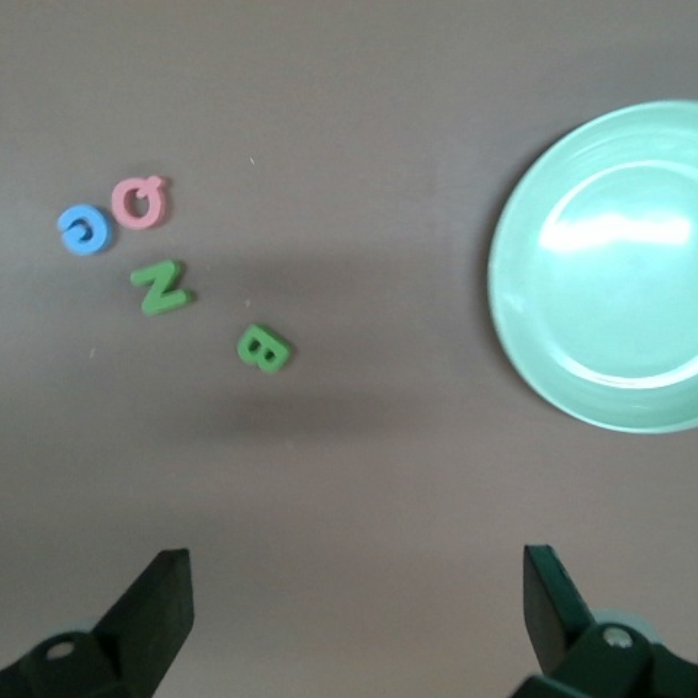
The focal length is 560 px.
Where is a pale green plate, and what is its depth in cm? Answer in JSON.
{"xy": [660, 258], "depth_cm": 35.2}
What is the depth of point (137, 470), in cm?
40.0
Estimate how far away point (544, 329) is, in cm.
35.8
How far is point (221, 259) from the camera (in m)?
0.372
